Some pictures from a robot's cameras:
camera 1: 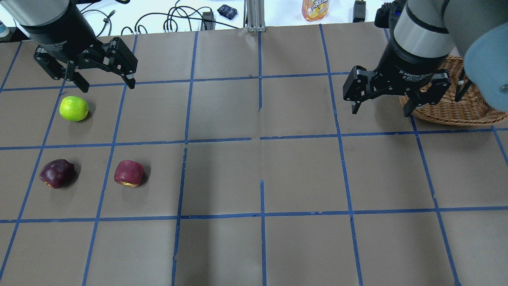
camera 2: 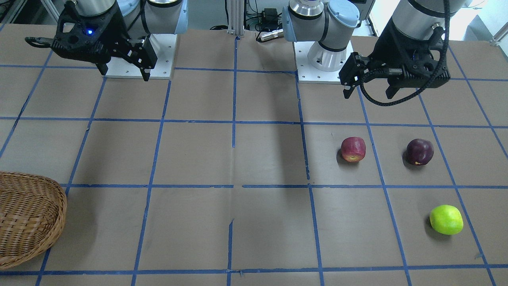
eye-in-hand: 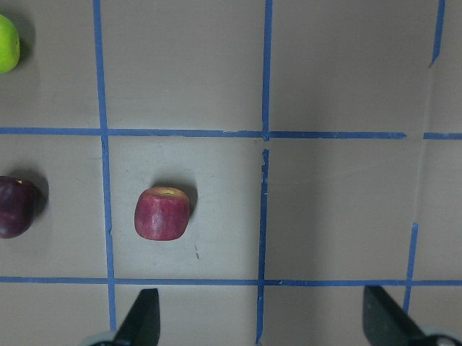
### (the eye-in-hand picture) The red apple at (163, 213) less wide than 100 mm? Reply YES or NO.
YES.

